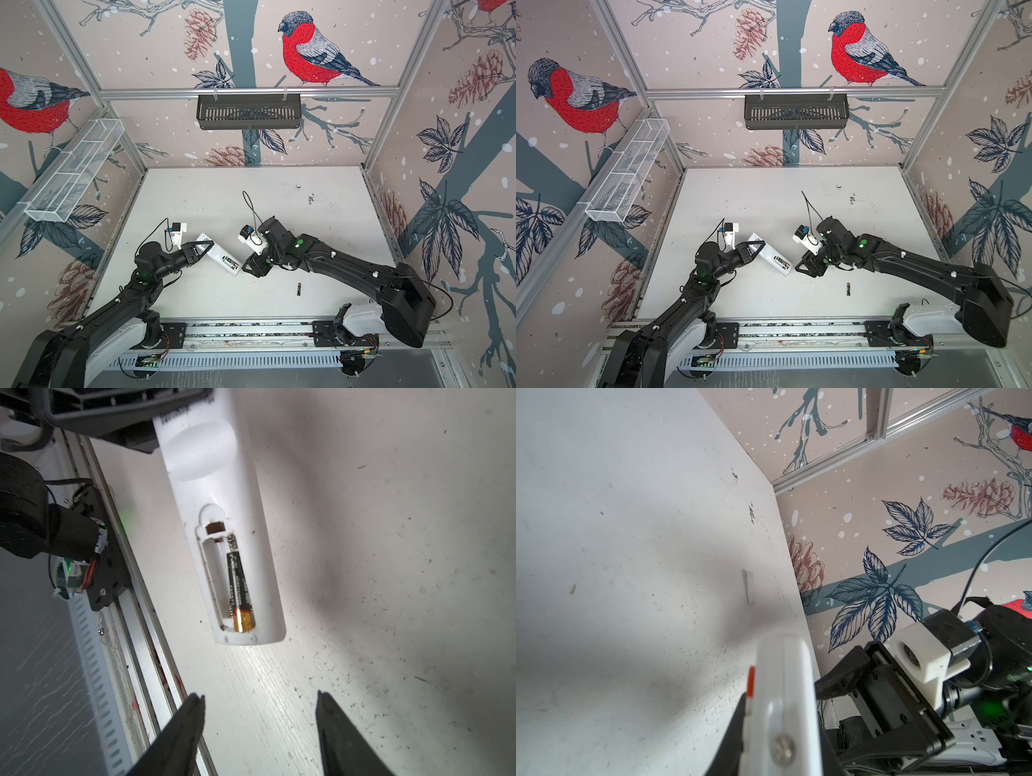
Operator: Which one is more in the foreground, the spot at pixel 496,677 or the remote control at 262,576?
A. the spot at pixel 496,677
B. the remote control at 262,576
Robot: B
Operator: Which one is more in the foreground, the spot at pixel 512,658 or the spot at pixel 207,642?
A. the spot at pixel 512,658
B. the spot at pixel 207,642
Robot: A
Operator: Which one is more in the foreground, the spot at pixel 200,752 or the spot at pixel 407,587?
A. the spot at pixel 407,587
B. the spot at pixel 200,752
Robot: A
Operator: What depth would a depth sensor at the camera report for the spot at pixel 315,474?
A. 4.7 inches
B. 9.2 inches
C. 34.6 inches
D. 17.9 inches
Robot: B
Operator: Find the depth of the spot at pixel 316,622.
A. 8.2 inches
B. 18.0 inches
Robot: A
